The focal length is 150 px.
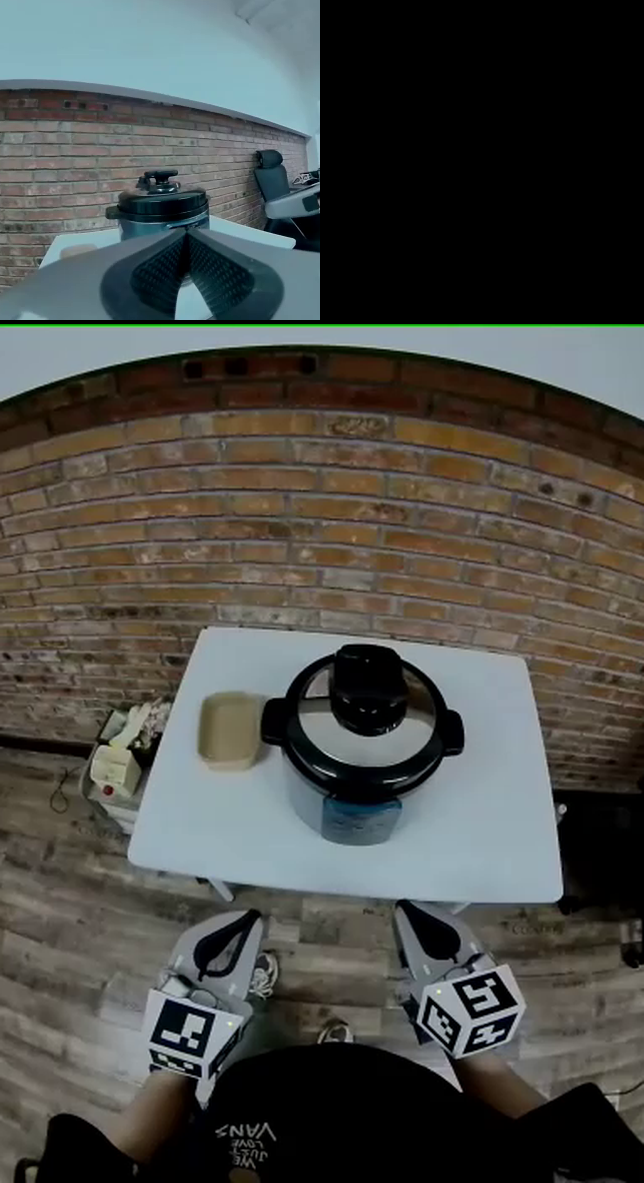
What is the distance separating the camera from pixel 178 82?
0.795 m

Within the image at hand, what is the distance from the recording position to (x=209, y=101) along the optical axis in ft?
2.870

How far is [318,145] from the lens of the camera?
5.993 feet

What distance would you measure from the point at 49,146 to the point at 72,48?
18.80 inches

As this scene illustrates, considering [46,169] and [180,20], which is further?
[180,20]

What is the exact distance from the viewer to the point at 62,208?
655 millimetres

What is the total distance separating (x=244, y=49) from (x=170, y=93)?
3.750 ft

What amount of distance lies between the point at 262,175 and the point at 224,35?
1311mm

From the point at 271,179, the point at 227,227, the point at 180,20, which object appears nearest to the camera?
the point at 227,227

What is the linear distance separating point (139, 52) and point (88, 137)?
0.524m

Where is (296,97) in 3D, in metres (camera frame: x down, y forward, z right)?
(-0.967, 1.635, 2.067)

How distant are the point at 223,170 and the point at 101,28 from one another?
3.911 feet

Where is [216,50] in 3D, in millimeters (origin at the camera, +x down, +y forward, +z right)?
(-867, 962, 419)

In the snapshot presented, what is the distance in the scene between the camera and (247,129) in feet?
3.992

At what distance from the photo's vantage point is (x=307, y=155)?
6.386 ft

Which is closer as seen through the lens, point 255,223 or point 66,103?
point 66,103

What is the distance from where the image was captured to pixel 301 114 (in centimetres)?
164.6

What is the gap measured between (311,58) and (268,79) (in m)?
1.822

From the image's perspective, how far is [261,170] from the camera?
1.083 meters

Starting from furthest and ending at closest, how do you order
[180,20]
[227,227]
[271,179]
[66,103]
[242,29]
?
[242,29]
[271,179]
[180,20]
[66,103]
[227,227]

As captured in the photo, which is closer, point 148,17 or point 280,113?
point 148,17

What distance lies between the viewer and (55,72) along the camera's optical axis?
22.02 inches

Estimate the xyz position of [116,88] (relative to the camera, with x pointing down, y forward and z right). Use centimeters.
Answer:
(-34.1, 68.5, -21.7)
